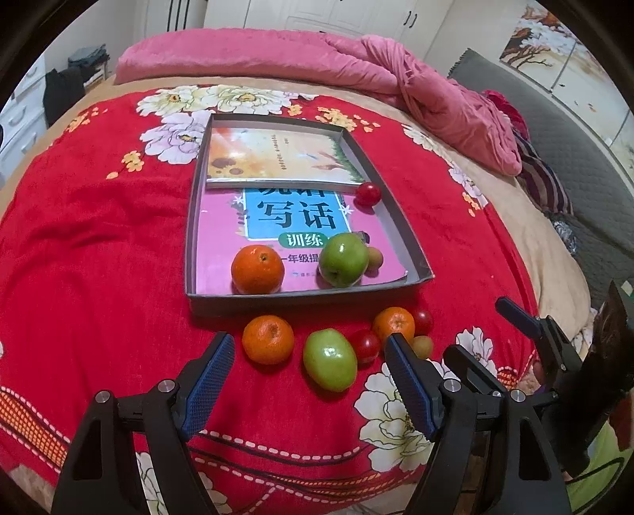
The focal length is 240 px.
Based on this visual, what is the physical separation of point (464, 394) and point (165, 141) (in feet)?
1.31

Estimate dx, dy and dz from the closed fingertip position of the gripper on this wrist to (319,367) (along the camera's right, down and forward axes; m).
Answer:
(0.006, 0.036, 0.039)

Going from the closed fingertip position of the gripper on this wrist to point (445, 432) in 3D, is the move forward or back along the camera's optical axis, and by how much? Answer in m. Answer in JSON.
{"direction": "back", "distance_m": 0.076}

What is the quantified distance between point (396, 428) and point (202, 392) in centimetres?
18.0

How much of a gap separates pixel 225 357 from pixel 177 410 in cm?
4.1

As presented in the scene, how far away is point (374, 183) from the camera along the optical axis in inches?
12.38

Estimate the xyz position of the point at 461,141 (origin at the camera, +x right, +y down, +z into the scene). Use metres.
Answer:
(0.476, -0.413, 0.592)

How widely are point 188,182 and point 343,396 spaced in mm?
273

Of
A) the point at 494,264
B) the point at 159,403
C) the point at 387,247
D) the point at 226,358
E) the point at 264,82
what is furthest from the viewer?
the point at 264,82

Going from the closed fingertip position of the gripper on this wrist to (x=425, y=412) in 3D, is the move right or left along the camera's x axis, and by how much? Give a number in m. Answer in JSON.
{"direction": "right", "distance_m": 0.040}

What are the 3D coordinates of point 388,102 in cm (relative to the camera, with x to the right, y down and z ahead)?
(26.2, -57.9, 66.7)

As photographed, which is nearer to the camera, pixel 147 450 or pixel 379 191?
pixel 147 450

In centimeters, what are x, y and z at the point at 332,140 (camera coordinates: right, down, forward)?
(3.4, -22.0, 36.7)

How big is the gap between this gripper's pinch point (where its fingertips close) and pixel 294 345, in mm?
68

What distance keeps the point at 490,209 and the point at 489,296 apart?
23.7 cm

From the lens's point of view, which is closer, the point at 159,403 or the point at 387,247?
the point at 159,403

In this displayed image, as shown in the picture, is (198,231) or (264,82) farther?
(264,82)

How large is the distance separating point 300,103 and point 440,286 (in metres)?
0.43

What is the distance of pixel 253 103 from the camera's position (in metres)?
0.38

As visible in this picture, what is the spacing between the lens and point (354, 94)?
0.62 m

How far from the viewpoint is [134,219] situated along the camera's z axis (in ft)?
0.68

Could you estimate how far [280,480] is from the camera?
0.443 feet

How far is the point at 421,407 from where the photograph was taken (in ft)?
0.24

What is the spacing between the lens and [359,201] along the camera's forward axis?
0.970 ft

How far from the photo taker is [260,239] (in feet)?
0.75

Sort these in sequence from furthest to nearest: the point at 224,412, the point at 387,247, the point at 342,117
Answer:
the point at 342,117, the point at 387,247, the point at 224,412

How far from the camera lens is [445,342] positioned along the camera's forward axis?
228 mm
